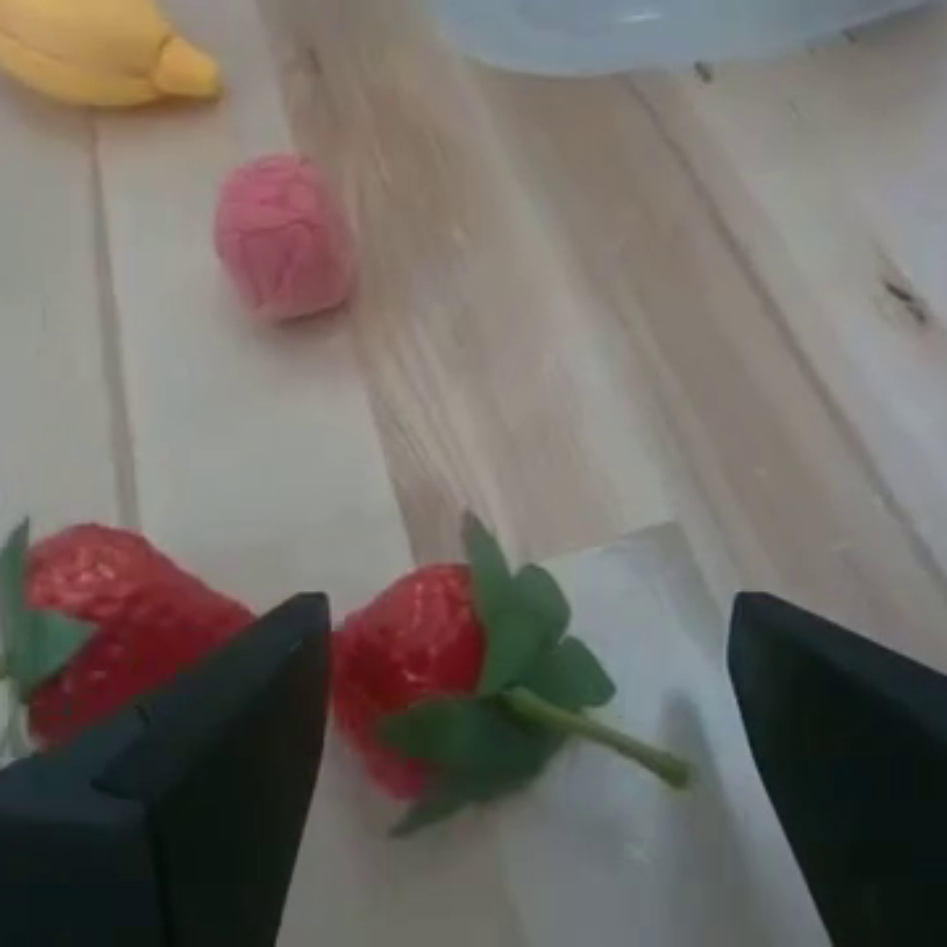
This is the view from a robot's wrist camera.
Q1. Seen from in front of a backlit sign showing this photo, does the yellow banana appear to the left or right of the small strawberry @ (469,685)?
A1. left

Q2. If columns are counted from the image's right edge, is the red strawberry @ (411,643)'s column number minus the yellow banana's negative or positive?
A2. negative

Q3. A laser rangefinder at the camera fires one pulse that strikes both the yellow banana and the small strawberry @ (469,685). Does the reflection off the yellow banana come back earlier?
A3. no

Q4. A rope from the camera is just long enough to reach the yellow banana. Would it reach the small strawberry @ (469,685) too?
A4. yes

